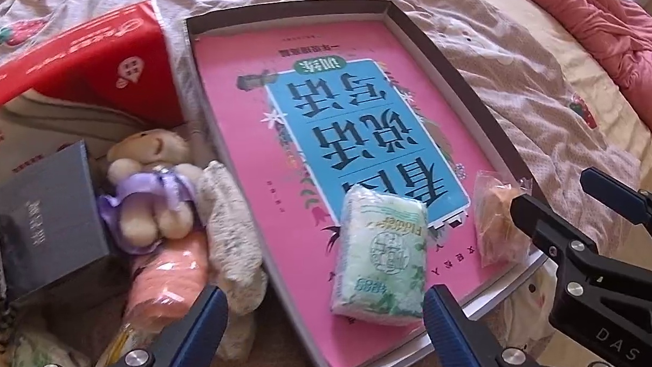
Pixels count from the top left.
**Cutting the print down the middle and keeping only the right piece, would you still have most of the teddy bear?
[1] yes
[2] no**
2

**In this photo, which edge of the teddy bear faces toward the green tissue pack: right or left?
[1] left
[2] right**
2

